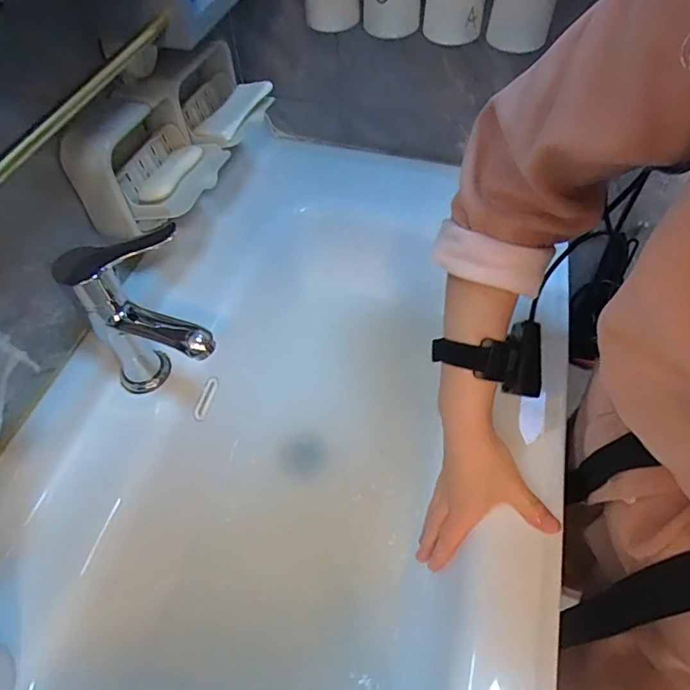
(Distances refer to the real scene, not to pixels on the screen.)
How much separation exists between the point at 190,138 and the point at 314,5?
19.0 cm

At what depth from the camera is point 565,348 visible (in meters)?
0.536

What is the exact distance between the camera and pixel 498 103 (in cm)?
33.8

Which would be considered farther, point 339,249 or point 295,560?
point 339,249

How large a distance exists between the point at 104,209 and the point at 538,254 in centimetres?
39.4

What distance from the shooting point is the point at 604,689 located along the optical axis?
0.470 metres

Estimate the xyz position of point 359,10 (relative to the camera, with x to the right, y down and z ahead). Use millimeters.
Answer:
(16, -372, 538)

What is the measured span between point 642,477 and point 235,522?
1.314ft

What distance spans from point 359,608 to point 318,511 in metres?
0.112

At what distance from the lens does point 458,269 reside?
1.292 feet

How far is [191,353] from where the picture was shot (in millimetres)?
427

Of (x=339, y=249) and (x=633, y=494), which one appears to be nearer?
(x=633, y=494)

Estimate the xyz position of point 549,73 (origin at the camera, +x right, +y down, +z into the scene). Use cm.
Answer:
(12.8, -16.9, 30.2)

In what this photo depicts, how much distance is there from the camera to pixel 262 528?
0.547m

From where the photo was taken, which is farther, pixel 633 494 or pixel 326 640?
pixel 326 640

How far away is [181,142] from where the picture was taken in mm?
527

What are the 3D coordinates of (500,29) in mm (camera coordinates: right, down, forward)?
(165, -334, 512)

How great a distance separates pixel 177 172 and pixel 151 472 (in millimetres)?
313

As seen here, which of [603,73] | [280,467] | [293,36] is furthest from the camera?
[293,36]

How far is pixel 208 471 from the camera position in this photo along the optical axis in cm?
54.1

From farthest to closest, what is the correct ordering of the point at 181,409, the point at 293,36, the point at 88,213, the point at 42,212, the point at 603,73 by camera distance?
1. the point at 293,36
2. the point at 181,409
3. the point at 88,213
4. the point at 42,212
5. the point at 603,73

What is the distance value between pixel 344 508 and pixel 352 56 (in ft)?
1.895

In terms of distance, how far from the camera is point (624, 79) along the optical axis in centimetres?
24.4
